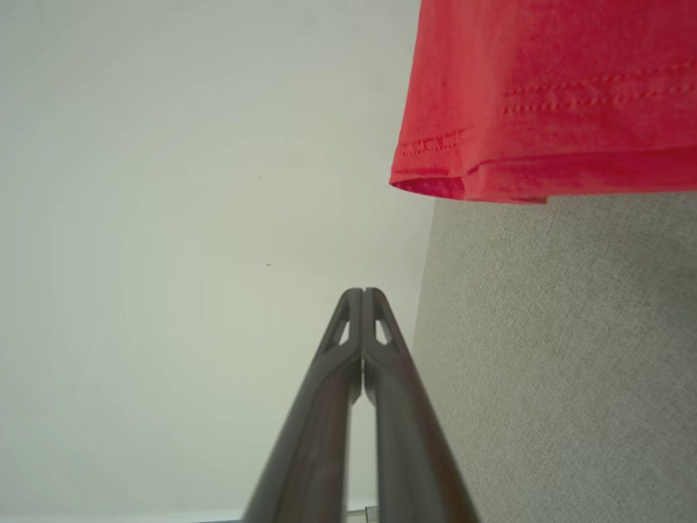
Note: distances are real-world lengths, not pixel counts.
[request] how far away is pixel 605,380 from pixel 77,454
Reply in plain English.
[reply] A string stretched from pixel 77,454 to pixel 605,380 would measure 961 mm.
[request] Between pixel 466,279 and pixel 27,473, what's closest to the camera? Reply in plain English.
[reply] Between pixel 466,279 and pixel 27,473, the one that comes first in depth is pixel 466,279.
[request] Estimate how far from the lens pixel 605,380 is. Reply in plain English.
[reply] Seen from the camera, pixel 605,380 lies at a depth of 152 mm.
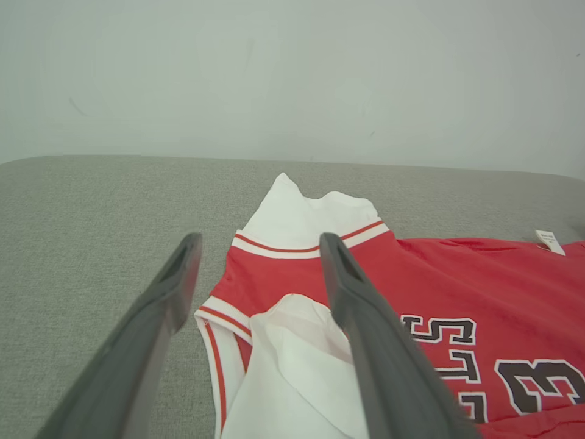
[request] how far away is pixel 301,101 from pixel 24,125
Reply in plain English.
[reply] A string stretched from pixel 24,125 to pixel 301,101 would measure 524 mm.
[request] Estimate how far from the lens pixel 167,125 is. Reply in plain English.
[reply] Seen from the camera, pixel 167,125 lies at a depth of 537 mm.
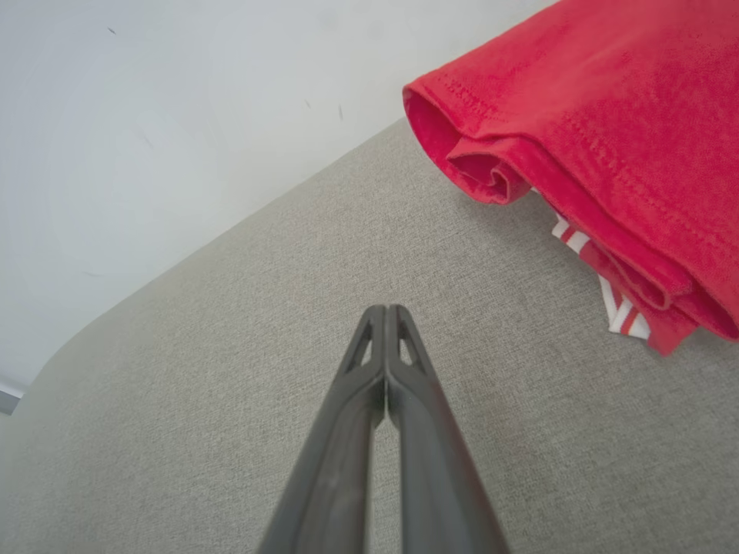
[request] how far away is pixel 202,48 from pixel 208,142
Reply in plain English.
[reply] A string stretched from pixel 208,142 to pixel 202,48 would measure 129 mm.
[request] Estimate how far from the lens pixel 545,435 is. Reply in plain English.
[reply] Seen from the camera, pixel 545,435 lies at a depth of 143 mm.
